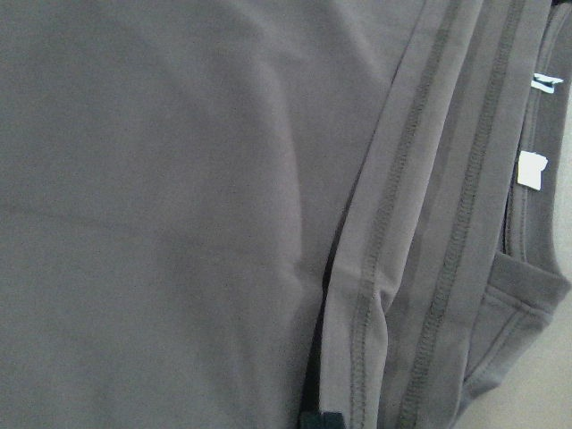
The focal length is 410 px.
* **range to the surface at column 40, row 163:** 22.3 cm
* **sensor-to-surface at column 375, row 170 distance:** 21.4 cm
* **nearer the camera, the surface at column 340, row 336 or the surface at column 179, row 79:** the surface at column 340, row 336
